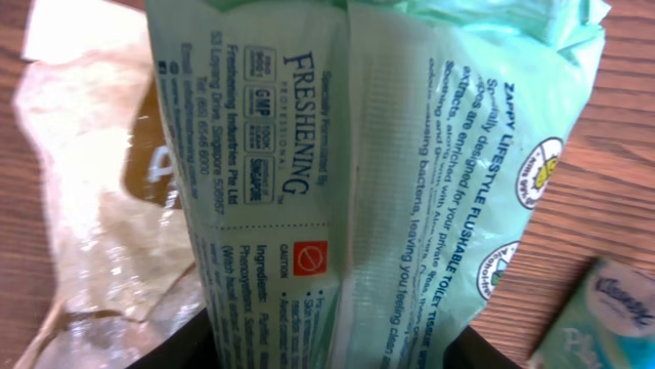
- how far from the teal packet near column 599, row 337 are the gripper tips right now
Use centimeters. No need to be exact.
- Roughly 14 cm.
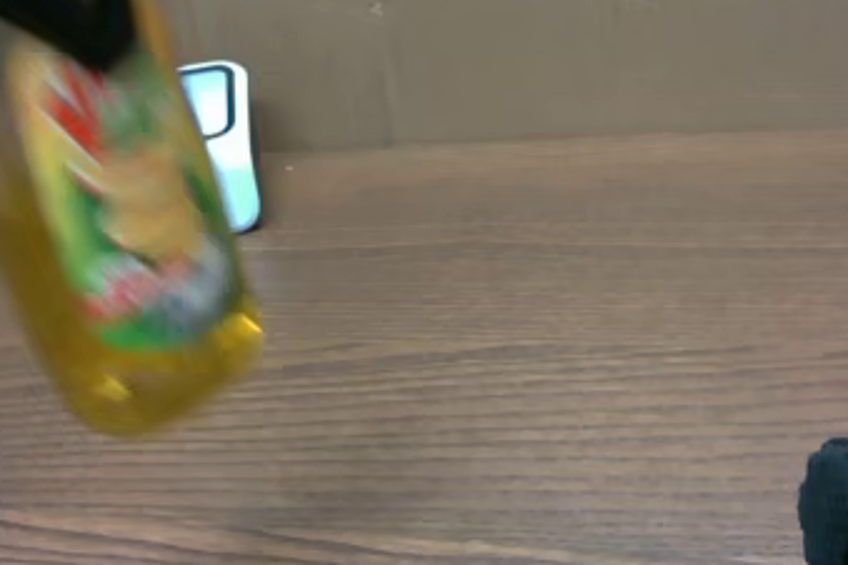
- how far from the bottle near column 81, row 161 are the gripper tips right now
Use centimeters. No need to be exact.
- Roughly 12 cm.
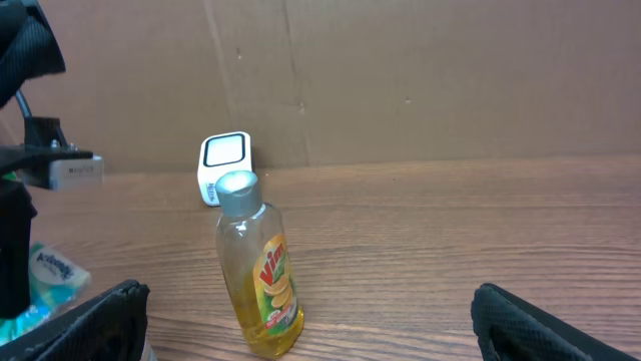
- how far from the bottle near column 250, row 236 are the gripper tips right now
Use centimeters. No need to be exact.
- Roughly 15 cm.
